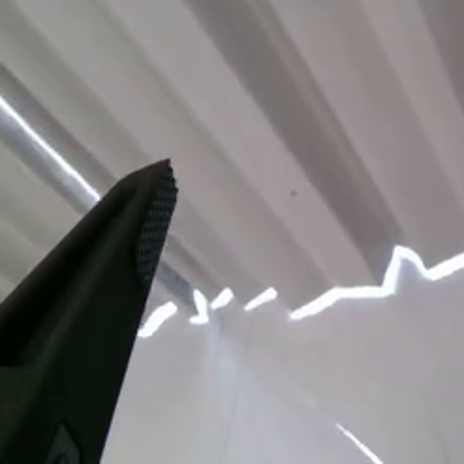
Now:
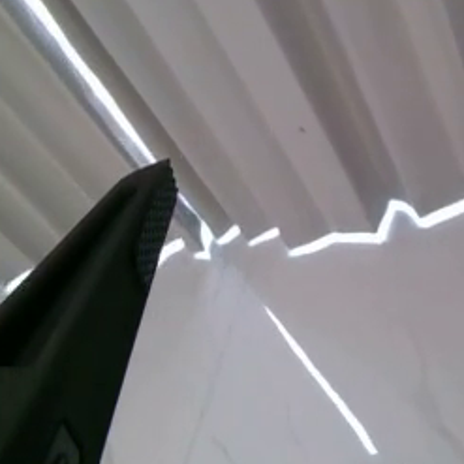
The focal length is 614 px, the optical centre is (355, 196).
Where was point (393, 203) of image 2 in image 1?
[398, 251]
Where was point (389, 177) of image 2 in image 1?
[391, 225]
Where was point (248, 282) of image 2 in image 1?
[250, 348]
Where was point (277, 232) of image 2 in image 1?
[273, 293]
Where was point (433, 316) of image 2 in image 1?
[450, 388]
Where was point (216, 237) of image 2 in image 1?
[210, 301]
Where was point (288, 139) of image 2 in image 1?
[277, 202]
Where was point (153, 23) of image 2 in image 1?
[114, 96]
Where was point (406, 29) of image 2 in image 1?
[400, 84]
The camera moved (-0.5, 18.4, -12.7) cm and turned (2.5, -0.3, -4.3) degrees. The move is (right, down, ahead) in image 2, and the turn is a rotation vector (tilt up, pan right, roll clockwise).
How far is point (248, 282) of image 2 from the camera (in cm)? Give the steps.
Same point in image 1: (250, 348)
Lens distortion: small
Corrected for the turn = (250, 348) rotated by (-2.5, 0.3, 4.3) degrees = (240, 368)
Parallax in y = 368 - 282 = 86 px
Pixels from centre = 368 - 196 = 172 px
Depth = (focal length * move down - pixels from centre * move ahead) / parallax = (614 * 18.4 - 172 * (-12.7)) / 86 = (11297.6 - (-2184.4)) / 86 = 13482 / 86 = 156.8 cm
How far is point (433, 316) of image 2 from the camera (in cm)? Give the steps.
Same point in image 1: (450, 388)
Lens distortion: small
Corrected for the turn = (450, 388) rotated by (-2.5, 0.3, 4.3) degrees = (439, 425)
Parallax in y = 425 - 316 = 109 px
Pixels from centre = 425 - 196 = 229 px
Depth = (focal length * move down - pixels from centre * move ahead) / parallax = (614 * 18.4 - 229 * (-12.7)) / 109 = (11297.6 - (-2908.3)) / 109 = 14205.9 / 109 = 130.3 cm
